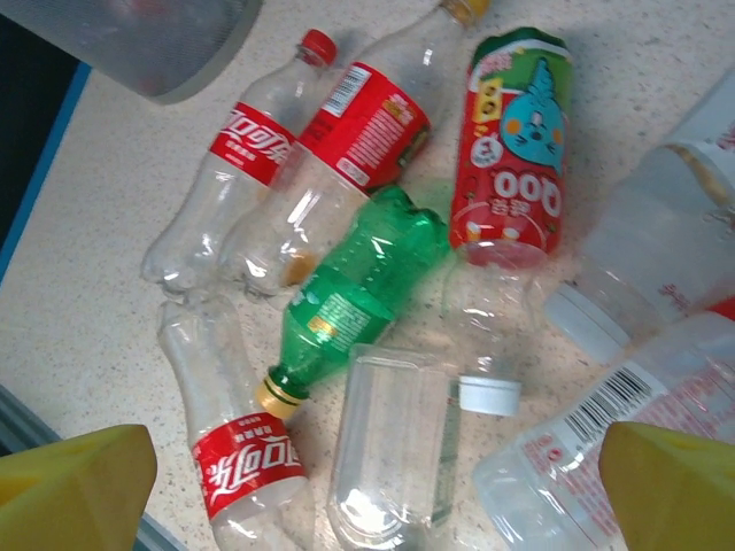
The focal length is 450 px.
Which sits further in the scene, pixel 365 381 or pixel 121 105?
pixel 121 105

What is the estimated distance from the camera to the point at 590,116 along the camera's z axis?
0.273 metres

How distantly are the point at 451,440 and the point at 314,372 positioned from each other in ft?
0.301

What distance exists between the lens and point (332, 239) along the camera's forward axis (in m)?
0.302

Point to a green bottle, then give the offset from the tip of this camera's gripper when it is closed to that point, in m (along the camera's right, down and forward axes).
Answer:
[362, 281], offset (-0.005, -0.034, 0.167)

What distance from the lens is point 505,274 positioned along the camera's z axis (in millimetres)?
231

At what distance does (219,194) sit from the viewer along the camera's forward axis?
1.142 feet

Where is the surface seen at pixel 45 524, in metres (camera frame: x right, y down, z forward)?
(-0.046, 0.035, 0.064)

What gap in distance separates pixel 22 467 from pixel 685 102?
0.320m

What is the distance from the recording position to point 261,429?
0.280 m

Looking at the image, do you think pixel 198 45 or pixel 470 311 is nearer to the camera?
pixel 470 311

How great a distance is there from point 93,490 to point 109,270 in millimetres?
478

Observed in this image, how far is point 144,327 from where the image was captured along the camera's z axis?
0.431 meters

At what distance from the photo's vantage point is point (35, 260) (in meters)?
0.579

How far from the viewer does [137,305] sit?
0.446m

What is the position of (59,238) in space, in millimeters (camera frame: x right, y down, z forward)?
(-392, -53, 562)

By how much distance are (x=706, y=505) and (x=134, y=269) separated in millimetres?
496

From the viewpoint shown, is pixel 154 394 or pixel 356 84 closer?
pixel 356 84
